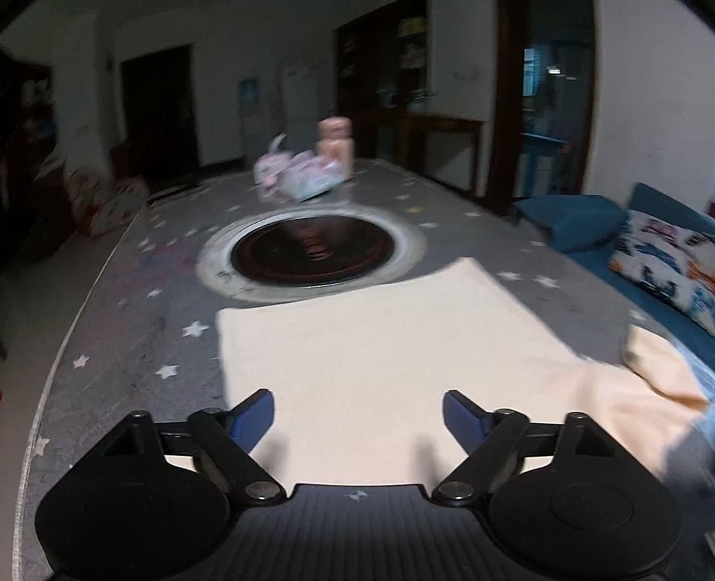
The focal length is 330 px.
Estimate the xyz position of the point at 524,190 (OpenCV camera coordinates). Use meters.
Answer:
(1.558, -1.170, 2.701)

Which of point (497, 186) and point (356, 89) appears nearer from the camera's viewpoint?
point (497, 186)

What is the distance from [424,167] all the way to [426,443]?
3245 mm

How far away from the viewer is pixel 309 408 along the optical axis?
0.22 m

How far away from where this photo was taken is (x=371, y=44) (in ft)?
10.17

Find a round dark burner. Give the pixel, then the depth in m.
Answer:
(313,250), 0.440 m

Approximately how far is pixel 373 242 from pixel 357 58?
442.2 cm

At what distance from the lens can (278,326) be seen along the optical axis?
28.5 cm

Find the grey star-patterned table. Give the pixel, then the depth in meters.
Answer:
[134,322], 0.308 meters

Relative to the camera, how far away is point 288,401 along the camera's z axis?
0.730 feet

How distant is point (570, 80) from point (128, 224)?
4.88 meters

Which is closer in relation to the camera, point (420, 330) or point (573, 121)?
point (420, 330)

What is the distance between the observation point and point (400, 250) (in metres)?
0.44

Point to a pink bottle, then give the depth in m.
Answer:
[335,147], 0.675 m

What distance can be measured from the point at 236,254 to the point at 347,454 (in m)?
0.34

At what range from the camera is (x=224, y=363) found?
0.25 meters

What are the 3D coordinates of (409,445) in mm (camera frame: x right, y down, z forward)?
(31, 82, 196)

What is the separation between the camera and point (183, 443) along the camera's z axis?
0.08m

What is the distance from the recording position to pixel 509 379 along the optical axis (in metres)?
0.24

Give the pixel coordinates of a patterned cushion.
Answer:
(662,263)

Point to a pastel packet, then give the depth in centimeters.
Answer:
(295,174), 58.1 centimeters

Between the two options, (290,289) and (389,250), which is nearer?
(290,289)

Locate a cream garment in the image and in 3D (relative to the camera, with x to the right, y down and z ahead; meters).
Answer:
(367, 340), at (0.006, 0.022, 0.276)
